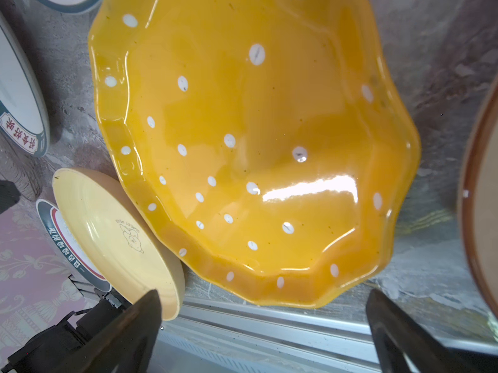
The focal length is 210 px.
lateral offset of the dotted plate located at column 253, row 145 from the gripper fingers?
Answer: 4 mm to the left.
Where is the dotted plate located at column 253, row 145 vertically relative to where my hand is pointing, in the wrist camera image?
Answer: 50 mm up.
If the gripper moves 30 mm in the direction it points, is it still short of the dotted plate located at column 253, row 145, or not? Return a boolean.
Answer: True
